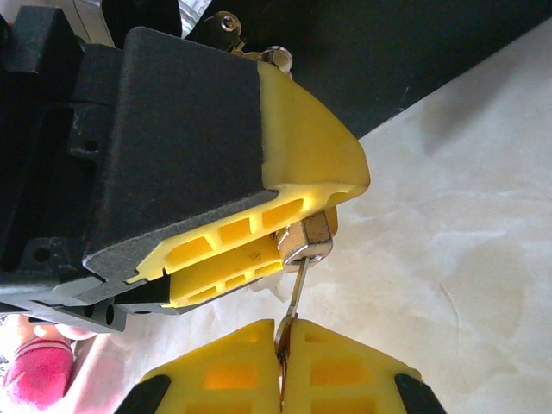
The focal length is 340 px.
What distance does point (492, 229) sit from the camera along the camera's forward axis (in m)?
0.097

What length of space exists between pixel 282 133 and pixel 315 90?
0.262 ft

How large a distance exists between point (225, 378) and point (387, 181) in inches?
3.83

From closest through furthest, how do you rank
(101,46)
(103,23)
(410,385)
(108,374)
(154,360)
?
1. (410,385)
2. (101,46)
3. (103,23)
4. (154,360)
5. (108,374)

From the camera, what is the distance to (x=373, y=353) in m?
0.072

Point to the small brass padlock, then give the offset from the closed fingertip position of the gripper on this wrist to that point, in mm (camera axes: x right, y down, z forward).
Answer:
[309, 240], offset (8, -28, -4)

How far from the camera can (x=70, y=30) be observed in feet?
0.269

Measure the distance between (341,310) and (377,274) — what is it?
20 millimetres

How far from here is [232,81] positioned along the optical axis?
0.077 m

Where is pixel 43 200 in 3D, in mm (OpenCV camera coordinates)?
(-48, -2, 69)

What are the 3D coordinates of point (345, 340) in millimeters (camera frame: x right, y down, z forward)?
(16, 30, 78)

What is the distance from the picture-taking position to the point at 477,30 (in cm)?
11.4

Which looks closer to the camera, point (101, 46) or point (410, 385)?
point (410, 385)

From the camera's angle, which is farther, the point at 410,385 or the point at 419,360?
the point at 419,360

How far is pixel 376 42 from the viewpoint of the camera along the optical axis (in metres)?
0.123

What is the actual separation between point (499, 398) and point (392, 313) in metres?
0.037

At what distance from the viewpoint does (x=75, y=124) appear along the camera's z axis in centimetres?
7.3

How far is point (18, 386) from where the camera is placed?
0.387m
